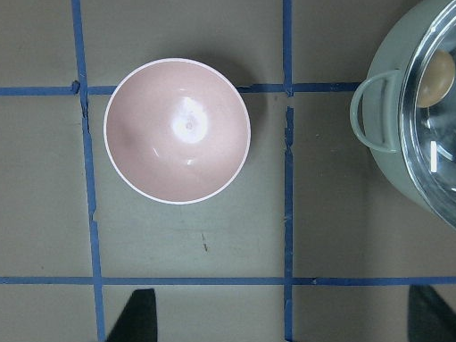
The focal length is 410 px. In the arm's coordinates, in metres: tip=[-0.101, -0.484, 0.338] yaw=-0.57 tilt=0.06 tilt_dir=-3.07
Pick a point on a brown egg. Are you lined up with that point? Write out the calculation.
Brown egg: at (437, 79)
Spot straight below the gripper: (270, 157)
Offset right in the image ≈ 0.163 m
Offset up in the image ≈ 0.090 m
Image right, in the arm's axes = (cos(yaw), sin(yaw)) = (cos(-0.57), sin(-0.57)) = (0.842, -0.540)
Image up, in the arm's axes = (-sin(yaw), cos(yaw)) = (0.540, 0.842)
Move = offset right × image right + offset up × image up = 0.163 × (0.842, -0.540) + 0.090 × (0.540, 0.842) = (0.186, -0.012) m
Goal = tip + move = (-0.101, -0.484) + (0.186, -0.012) = (0.085, -0.496) m
Distance to move = √(0.186² + (-0.012)²) = 0.186 m
Lined up (within 0.02 m)? 0.186 ≥ 0.02, so no
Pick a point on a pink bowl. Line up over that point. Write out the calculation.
Pink bowl: at (178, 125)
Spot straight below the gripper: (270, 157)
Offset right in the image ≈ -0.109 m
Offset up in the image ≈ 0.039 m
Image right, in the arm's axes = (cos(yaw), sin(yaw)) = (cos(-0.57), sin(-0.57)) = (0.842, -0.540)
Image up, in the arm's axes = (-sin(yaw), cos(yaw)) = (0.540, 0.842)
Move = offset right × image right + offset up × image up = -0.109 × (0.842, -0.540) + 0.039 × (0.540, 0.842) = (-0.071, 0.092) m
Goal = tip + move = (-0.101, -0.484) + (-0.071, 0.092) = (-0.172, -0.392) m
Distance to move = √((-0.071)² + 0.092²) = 0.116 m
Lined up to begin with (within 0.02 m)? 0.116 ≥ 0.02, so no
